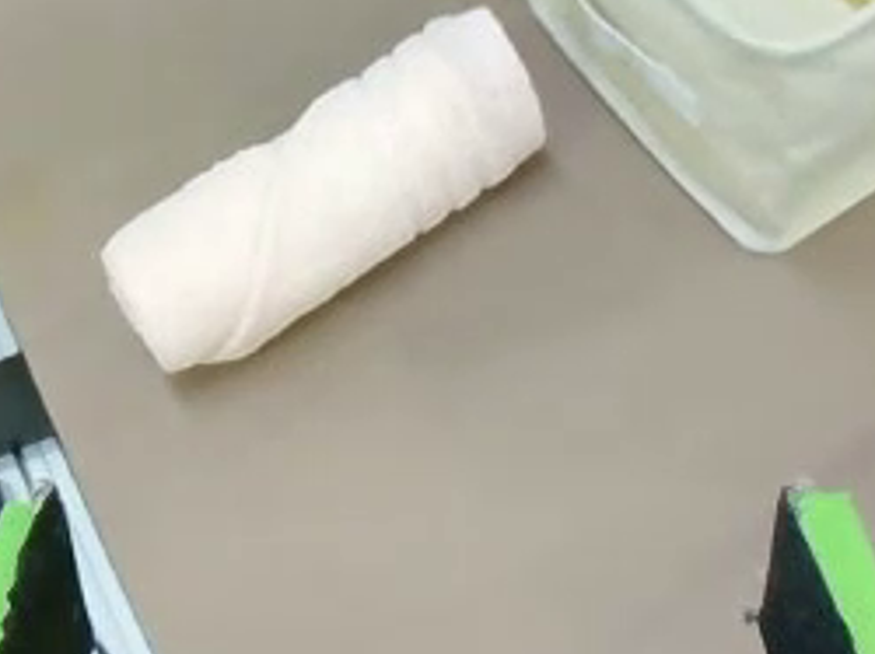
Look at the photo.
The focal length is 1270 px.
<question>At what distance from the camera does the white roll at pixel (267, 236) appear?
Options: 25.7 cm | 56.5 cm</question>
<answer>56.5 cm</answer>
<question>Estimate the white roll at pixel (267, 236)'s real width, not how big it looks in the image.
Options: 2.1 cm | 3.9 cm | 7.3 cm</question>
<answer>7.3 cm</answer>
